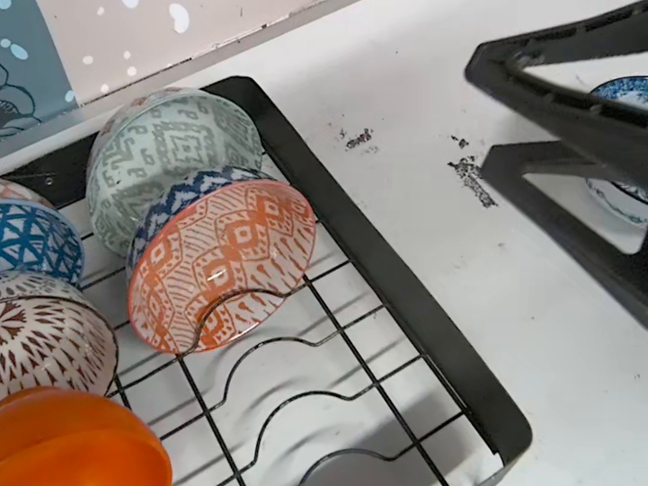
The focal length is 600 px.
* **depth reading for pixel (33, 272):** 297 millimeters.
* **estimated depth of pixel (75, 424):** 252 millimeters.
* **pixel (181, 198) depth estimate:** 300 millimeters.
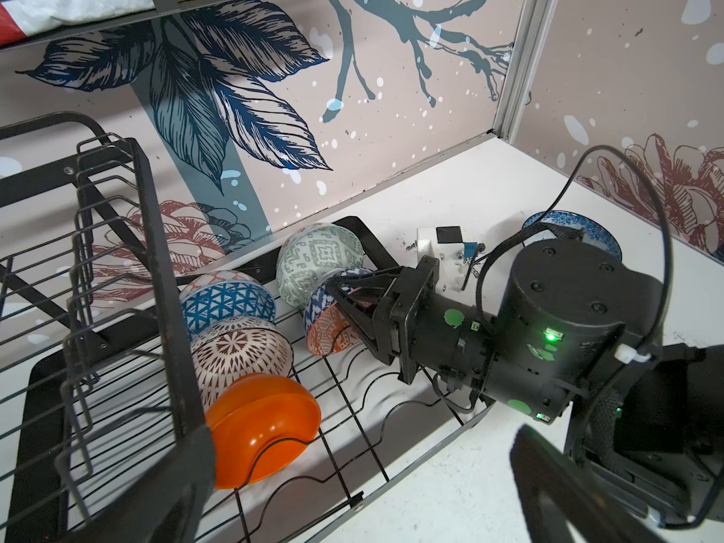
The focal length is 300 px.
* **depth reading for pixel (502, 353):** 204 millimeters.
* **estimated depth of pixel (626, 429):** 178 millimeters.
* **pixel (347, 395) depth estimate:** 340 millimeters.
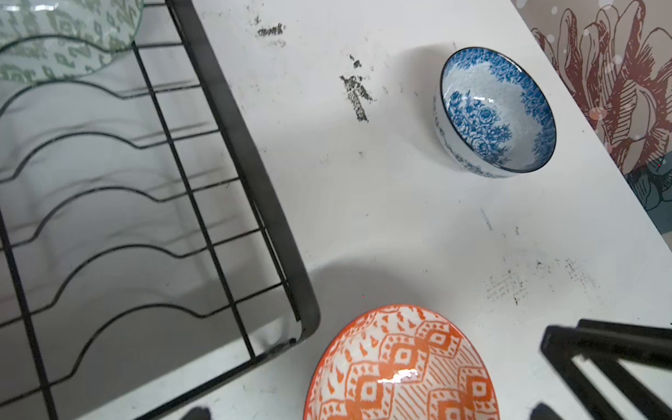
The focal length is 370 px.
* **depth reading for pixel (528, 63):** 432 millimeters.
* **estimated depth of pixel (198, 252):** 244 millimeters.
* **pixel (671, 25) depth estimate:** 386 millimeters.
